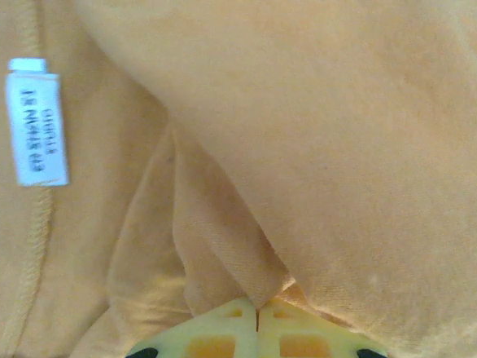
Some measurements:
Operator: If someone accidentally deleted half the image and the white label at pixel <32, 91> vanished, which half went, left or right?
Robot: Left.
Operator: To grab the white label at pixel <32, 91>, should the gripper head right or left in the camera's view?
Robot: Left.
